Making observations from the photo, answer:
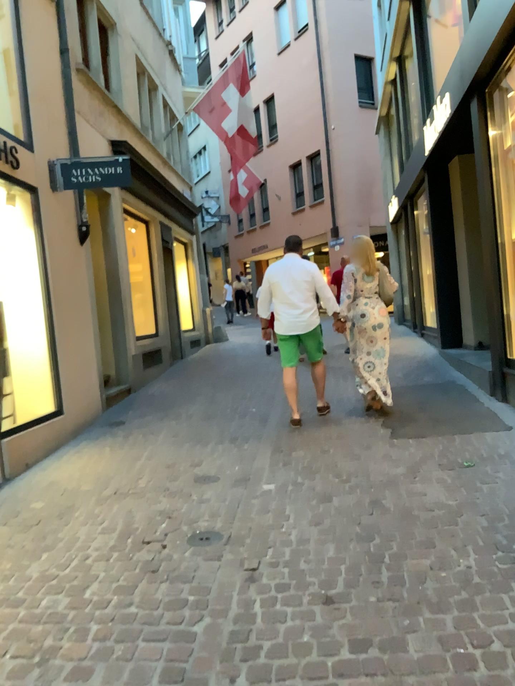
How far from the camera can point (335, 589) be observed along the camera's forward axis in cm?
247

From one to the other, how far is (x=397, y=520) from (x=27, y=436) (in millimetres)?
3112

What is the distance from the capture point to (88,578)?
2756 millimetres

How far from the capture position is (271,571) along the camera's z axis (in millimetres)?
2707

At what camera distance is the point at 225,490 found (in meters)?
3.81

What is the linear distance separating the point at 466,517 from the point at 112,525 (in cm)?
197

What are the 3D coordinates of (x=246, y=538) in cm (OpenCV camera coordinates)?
(-5, 108, 307)

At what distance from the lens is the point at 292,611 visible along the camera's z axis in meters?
2.36

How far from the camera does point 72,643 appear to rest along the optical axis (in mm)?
2275

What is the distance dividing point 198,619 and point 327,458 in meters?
2.05

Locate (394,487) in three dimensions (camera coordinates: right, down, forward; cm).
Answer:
(85, 94, 354)

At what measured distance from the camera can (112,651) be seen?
2.21m

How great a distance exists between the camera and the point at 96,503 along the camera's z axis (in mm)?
3699

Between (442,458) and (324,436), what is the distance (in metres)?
1.13

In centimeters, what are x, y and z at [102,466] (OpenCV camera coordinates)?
(-120, 102, 449)

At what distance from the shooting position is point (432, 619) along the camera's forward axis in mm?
2195
